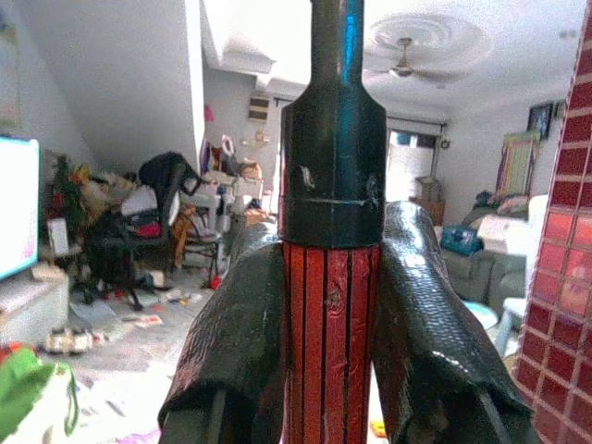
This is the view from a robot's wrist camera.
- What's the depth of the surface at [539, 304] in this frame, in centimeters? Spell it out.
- fifty-six centimetres
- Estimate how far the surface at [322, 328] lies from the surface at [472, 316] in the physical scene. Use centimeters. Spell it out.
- three centimetres
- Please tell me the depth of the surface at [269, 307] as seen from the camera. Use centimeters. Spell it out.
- seven centimetres
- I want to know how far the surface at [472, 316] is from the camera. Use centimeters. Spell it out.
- six centimetres
